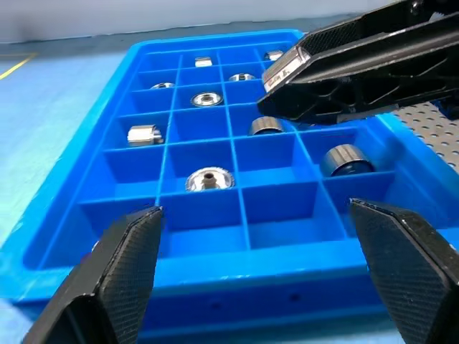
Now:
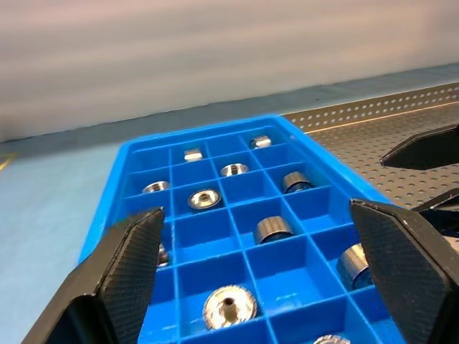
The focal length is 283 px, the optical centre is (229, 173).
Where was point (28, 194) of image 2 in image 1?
[44, 88]
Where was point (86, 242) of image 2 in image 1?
[87, 115]
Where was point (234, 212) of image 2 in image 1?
[231, 109]
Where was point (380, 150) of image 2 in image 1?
hidden
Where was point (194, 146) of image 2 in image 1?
[206, 55]
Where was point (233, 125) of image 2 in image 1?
[248, 36]
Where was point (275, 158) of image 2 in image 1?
hidden
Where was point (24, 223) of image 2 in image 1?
[40, 111]
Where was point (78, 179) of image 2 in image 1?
[92, 80]
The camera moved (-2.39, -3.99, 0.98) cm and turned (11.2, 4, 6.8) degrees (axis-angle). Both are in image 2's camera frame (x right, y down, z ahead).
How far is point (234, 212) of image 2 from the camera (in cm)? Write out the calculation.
In image 1: (231, 109)
Lens distortion: small
With the camera's turn undone = (231, 109) rotated by (-11.2, -4, -6.8) degrees = (207, 167)
Shift in y = 167 - 212 = -45 px
Pixels from centre = 167 - 173 = -6 px
Depth = (focal length × move down - pixels from centre × move ahead) / shift = (283 × (-3.99) - (-6) × 0.98) / (-45) = (-1129.17 - (-5.88)) / (-45) = -1123.29 / (-45) = 25.0 cm
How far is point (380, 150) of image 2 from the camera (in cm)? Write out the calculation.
In image 1: hidden, so can't triangulate
Depth ≈ 40.9 cm
